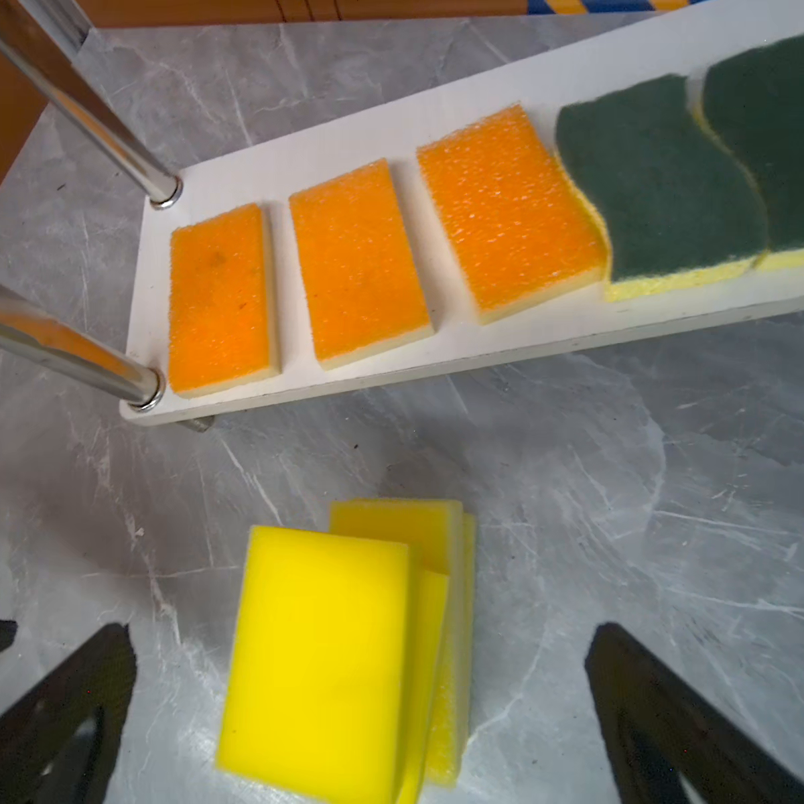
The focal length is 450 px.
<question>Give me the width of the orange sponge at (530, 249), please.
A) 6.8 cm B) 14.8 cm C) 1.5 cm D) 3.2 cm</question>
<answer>A) 6.8 cm</answer>
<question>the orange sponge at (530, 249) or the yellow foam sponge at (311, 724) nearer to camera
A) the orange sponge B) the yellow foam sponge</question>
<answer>B) the yellow foam sponge</answer>
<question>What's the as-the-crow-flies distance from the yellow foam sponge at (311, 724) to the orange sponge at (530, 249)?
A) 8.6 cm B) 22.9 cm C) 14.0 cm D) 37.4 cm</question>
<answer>B) 22.9 cm</answer>
